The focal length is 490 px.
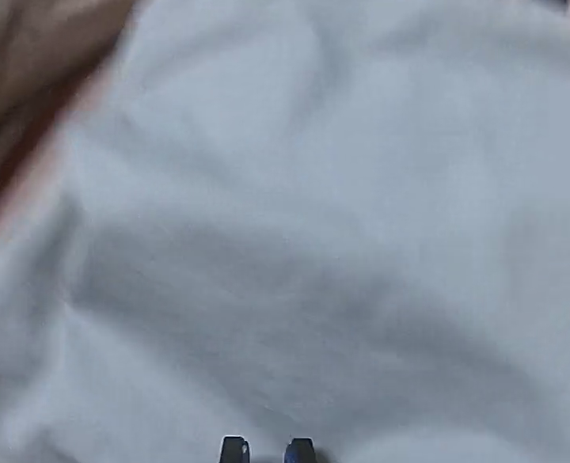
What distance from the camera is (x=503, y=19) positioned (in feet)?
0.580

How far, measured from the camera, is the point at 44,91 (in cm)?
52.8

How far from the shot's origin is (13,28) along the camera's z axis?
17.60 inches

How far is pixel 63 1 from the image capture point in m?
0.450

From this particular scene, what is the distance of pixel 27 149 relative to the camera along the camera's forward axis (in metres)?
0.474

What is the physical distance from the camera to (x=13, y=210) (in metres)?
0.423

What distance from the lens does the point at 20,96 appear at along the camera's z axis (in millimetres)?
509

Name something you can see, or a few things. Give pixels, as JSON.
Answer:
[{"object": "blue garment", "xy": [429, 286]}]
